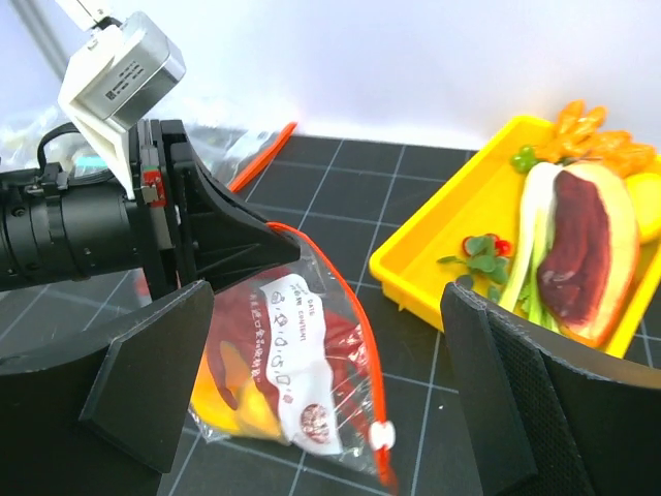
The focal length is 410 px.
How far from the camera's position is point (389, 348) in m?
0.444

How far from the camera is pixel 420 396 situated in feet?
1.334

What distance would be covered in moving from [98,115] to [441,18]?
20.56 inches

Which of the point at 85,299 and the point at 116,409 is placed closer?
the point at 116,409

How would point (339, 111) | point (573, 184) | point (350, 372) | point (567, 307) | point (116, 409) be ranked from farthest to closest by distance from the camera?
1. point (339, 111)
2. point (573, 184)
3. point (567, 307)
4. point (350, 372)
5. point (116, 409)

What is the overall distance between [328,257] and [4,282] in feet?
1.223

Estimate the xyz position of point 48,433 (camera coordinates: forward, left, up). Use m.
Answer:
(0.066, 0.047, -0.030)

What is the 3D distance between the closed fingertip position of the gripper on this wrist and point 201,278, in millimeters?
133

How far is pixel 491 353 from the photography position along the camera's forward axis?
105 mm

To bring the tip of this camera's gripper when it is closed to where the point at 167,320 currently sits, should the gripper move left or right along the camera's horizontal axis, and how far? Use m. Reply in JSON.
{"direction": "left", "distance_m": 0.043}

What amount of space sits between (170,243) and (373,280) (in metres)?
0.321

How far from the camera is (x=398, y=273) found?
1.629 ft

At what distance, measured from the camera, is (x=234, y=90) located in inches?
29.01

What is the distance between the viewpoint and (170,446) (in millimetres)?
116

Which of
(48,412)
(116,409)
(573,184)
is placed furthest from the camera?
(573,184)

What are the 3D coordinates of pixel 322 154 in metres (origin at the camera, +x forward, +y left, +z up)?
(0.690, 0.016, 0.158)

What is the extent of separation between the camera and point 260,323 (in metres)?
0.302

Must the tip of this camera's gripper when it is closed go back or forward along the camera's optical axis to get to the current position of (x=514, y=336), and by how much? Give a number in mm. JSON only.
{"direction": "back", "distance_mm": 55}

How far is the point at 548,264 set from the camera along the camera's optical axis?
43.3cm

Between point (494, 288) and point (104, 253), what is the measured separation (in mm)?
396

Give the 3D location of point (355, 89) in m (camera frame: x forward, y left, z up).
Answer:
(0.664, -0.039, 0.260)

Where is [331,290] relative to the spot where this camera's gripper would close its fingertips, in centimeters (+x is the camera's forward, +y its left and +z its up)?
(13.9, -0.2, -1.3)

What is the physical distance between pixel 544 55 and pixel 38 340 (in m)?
0.759

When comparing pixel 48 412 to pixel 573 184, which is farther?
pixel 573 184

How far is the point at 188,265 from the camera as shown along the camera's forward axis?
0.237 m

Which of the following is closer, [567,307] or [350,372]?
[350,372]

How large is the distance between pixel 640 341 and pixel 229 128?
69.8 centimetres
